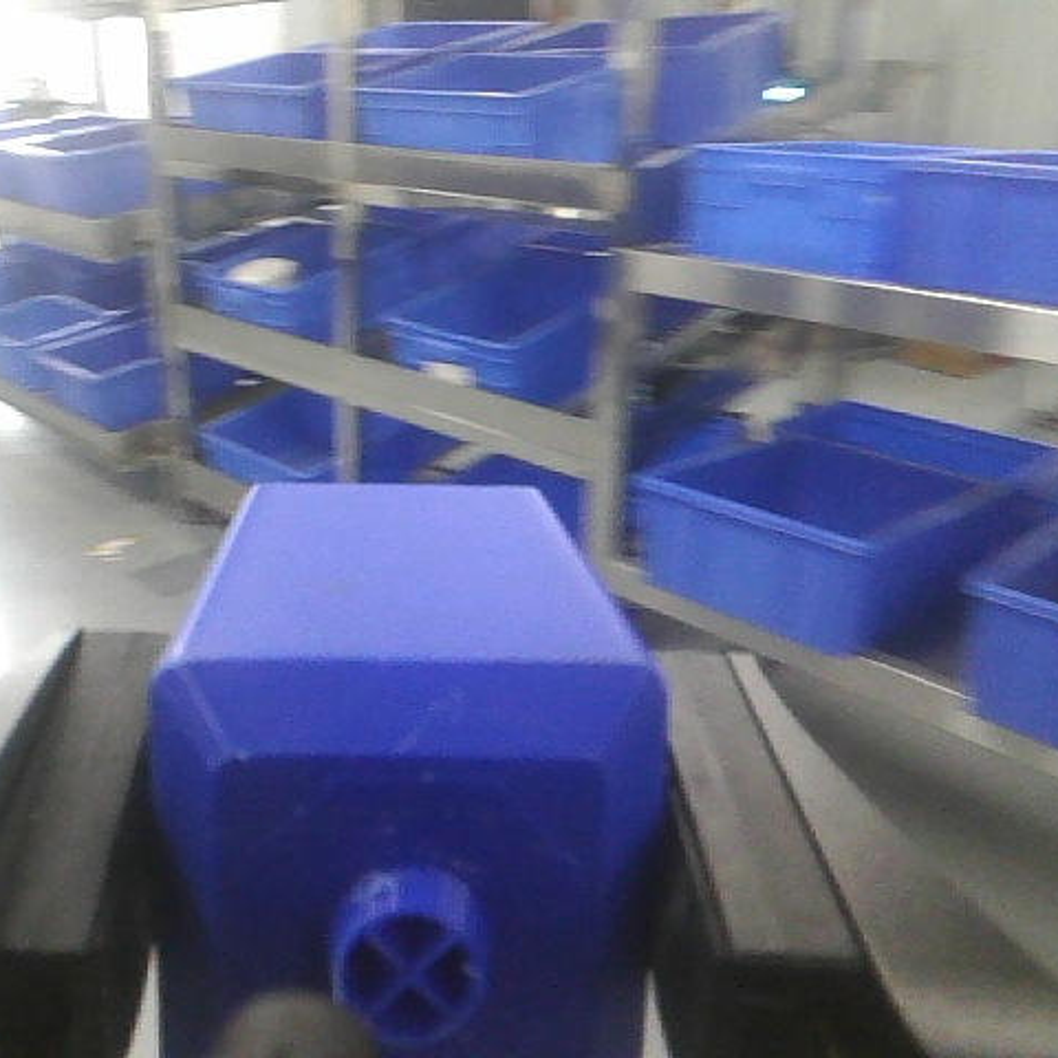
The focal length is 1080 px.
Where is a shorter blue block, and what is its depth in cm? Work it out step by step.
Location: (400, 706)
Endpoints: (153, 771), (666, 771)
Apparent size = 666 - 153 = 513 px
Actual size ~ 4.2 cm
Distance from the camera = focal length * actual size / apparent size = 1080 * 4.2 / 513 = 8.8 cm
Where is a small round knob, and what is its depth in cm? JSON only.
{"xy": [404, 955], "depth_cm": 8.2}
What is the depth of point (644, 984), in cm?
9.3
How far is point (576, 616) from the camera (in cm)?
9.5
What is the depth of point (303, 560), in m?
0.105
